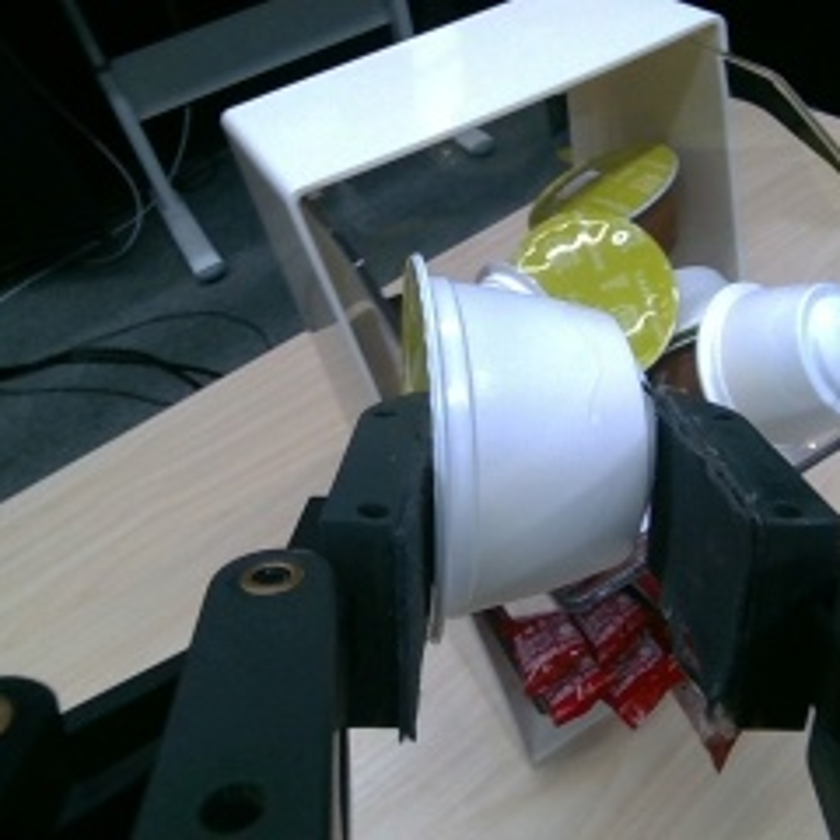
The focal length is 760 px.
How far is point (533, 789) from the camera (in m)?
0.321
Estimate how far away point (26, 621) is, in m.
0.423
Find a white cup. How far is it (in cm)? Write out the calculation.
Location: (789, 337)
Edge pixels: (789, 288), (789, 442)
Size in the image = 442 − 288 = 154 px
Physical size ≈ 4.2 cm
Distance from the camera = focal length × physical size ÷ size in the image = 760 × 4.2 ÷ 154 = 20.7 cm
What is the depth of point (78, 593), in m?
0.429
